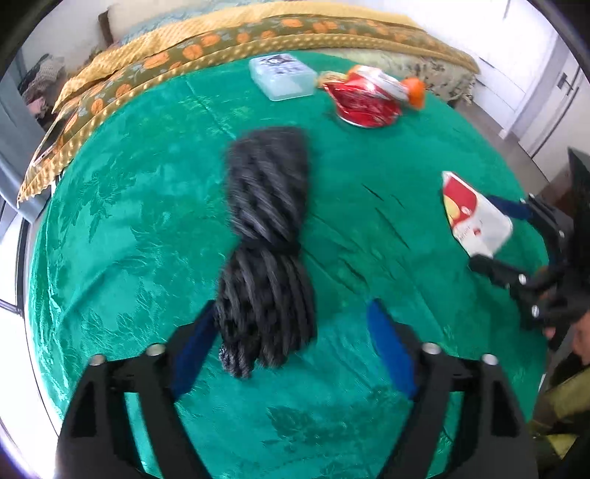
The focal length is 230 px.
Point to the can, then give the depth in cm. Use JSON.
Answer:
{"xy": [366, 99], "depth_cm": 19.6}

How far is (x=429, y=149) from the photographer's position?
205 millimetres

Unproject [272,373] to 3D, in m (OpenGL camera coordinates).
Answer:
(-0.013, -0.076, -0.113)

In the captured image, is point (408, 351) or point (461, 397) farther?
point (461, 397)

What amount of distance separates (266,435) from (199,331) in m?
0.081

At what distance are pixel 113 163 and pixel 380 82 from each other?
0.296m

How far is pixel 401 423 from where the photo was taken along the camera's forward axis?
0.095 m

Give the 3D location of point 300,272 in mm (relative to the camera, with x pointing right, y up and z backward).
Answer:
(3, -16, -111)

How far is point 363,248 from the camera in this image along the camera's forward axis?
0.486ft

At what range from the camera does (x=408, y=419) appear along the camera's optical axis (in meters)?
0.041

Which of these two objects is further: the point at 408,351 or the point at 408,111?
the point at 408,111

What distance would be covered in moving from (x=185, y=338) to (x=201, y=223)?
0.096 metres

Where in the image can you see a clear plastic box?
[282, 75]

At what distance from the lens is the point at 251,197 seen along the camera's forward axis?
117mm

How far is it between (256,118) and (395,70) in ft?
1.941

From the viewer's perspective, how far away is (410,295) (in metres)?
0.134

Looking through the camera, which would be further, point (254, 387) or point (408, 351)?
point (254, 387)

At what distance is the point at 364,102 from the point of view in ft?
0.659

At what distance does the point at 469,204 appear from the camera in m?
0.150
